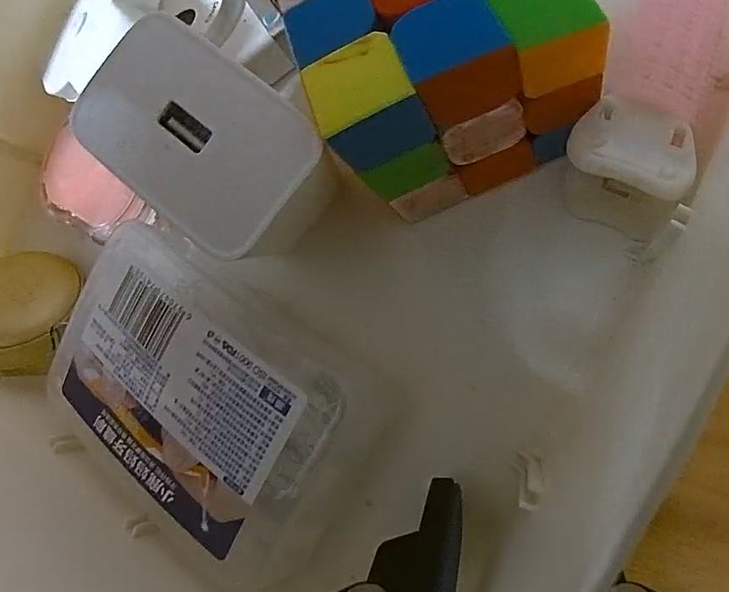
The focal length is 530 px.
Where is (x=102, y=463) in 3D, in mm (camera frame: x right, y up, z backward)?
(-79, -45, -136)

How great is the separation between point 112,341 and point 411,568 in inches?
3.95

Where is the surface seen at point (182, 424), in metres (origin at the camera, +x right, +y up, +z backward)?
(-0.048, -0.031, -0.127)

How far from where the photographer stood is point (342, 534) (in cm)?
12.1

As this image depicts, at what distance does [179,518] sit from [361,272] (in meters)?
0.080

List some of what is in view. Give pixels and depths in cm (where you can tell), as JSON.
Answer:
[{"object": "tan round disc", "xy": [12, 312]}, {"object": "multicoloured puzzle cube", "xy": [448, 47]}, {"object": "white USB charger block", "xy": [191, 141]}, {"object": "barcode label", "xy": [191, 397], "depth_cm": 12.7}, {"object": "small white plug", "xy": [627, 167]}]

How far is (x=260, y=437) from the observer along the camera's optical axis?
121mm

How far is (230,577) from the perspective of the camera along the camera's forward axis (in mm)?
121

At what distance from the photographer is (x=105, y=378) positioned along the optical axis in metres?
0.136

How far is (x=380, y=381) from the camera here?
12.3 cm

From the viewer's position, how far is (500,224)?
121 millimetres

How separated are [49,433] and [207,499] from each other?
0.066 metres

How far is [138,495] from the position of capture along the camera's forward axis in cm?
13.1

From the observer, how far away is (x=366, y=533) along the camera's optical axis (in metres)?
0.120

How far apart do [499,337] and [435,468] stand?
0.034 meters
